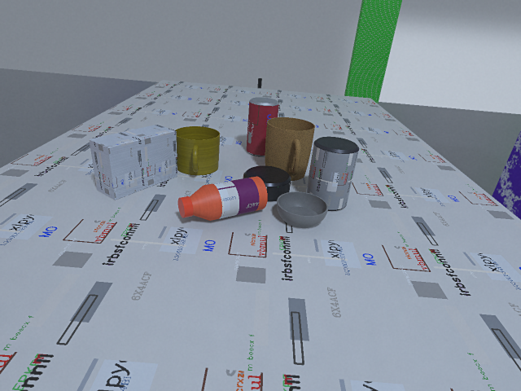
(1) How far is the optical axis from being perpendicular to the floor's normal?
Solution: 27°.
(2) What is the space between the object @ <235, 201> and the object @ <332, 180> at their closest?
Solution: 8.7 cm.
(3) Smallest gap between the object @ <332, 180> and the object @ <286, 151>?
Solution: 2.7 cm.
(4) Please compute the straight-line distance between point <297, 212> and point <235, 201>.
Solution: 11.2 cm.
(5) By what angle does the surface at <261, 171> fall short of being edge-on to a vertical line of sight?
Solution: 90°.
